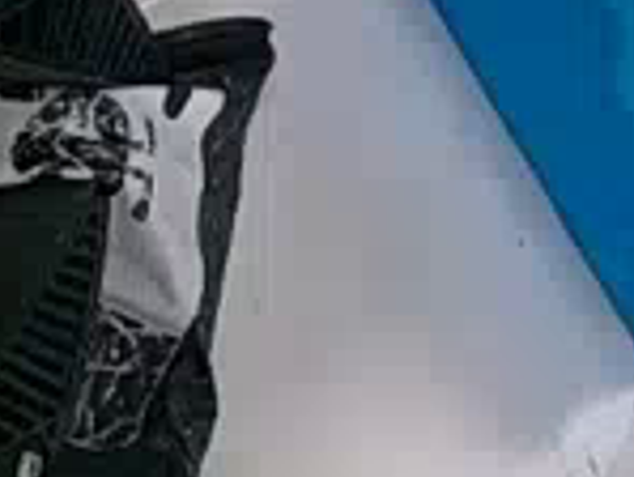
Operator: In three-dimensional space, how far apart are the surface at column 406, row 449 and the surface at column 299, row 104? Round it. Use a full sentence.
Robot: The distance of the surface at column 406, row 449 from the surface at column 299, row 104 is about 10 centimeters.
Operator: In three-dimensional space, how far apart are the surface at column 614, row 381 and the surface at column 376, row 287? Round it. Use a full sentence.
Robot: The distance of the surface at column 614, row 381 from the surface at column 376, row 287 is about 11 centimeters.
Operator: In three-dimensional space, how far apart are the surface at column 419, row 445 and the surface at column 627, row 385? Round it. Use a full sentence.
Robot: The distance of the surface at column 419, row 445 from the surface at column 627, row 385 is about 10 centimeters.
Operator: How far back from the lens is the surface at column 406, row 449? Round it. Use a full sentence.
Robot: The distance from the camera to the surface at column 406, row 449 is 25 centimeters.
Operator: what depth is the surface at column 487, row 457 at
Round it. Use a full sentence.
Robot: Measured from the camera, the surface at column 487, row 457 is 27 centimeters away.
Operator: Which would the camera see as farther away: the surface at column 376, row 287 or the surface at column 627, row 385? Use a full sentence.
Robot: Depth comparison of the surface at column 376, row 287 and the surface at column 627, row 385: the farther is the surface at column 627, row 385.
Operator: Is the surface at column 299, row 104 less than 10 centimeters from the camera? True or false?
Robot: false
